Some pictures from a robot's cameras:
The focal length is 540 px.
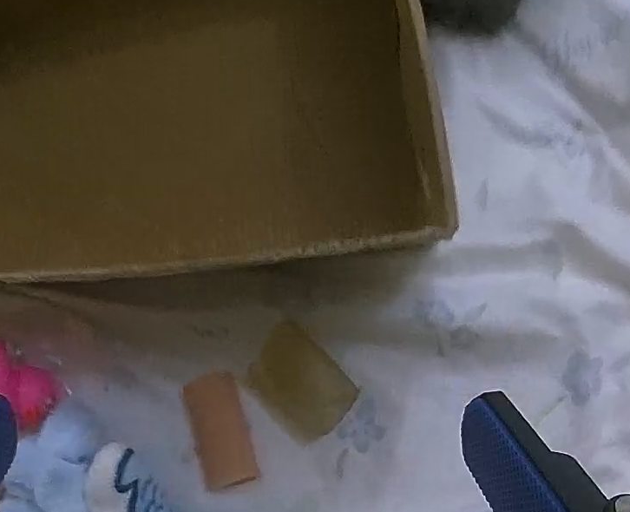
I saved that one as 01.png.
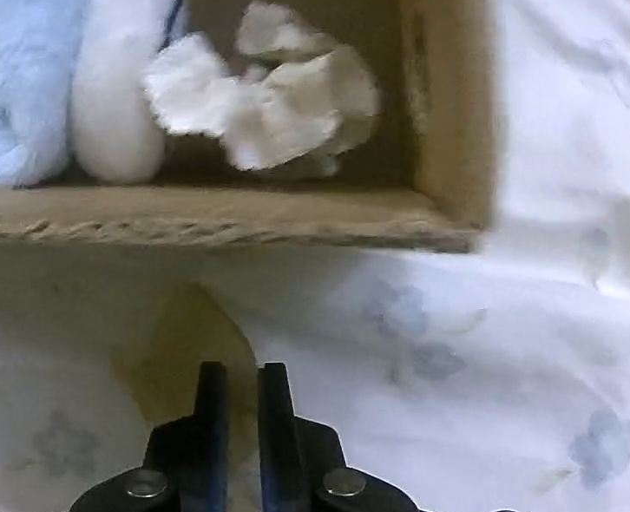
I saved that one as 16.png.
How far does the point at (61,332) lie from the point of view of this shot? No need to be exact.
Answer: ~147 mm.
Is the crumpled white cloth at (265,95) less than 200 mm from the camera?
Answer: Yes.
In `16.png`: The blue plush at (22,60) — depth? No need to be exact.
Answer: ~98 mm.
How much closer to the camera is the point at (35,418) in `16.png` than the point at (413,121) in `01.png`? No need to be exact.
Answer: 80 mm.
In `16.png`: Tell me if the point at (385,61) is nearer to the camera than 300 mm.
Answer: Yes.
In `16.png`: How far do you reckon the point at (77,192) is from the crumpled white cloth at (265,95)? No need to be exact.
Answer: ~44 mm.
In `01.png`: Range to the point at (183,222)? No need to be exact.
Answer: ~261 mm.
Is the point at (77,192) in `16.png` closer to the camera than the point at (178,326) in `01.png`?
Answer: Yes.
